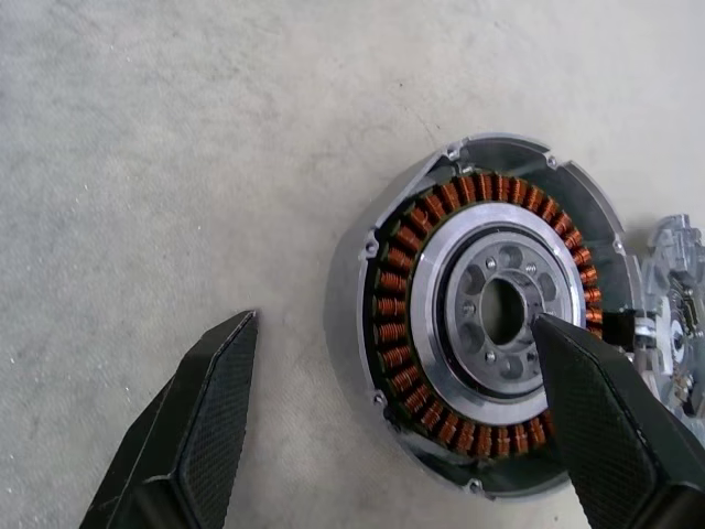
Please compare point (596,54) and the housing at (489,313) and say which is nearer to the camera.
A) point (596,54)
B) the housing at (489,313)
B) the housing at (489,313)
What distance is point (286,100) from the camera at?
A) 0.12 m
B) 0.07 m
A) 0.12 m
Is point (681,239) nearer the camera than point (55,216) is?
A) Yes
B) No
B) No
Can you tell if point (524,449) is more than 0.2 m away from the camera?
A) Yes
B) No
B) No
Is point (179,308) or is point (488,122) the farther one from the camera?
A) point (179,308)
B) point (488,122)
B) point (488,122)
